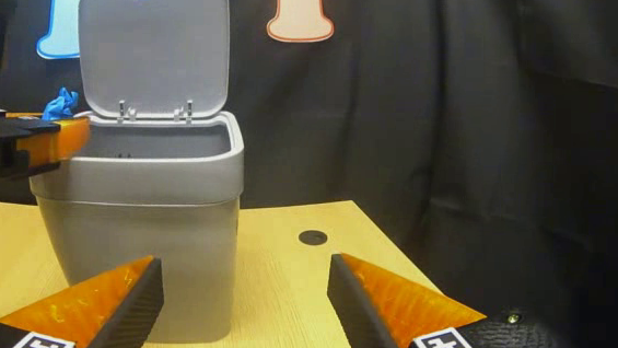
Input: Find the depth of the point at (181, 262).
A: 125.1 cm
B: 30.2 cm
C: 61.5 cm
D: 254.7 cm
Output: B
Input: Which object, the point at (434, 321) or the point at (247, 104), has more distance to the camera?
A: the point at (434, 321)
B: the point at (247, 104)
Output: B
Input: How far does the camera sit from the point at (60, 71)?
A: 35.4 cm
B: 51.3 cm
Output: B
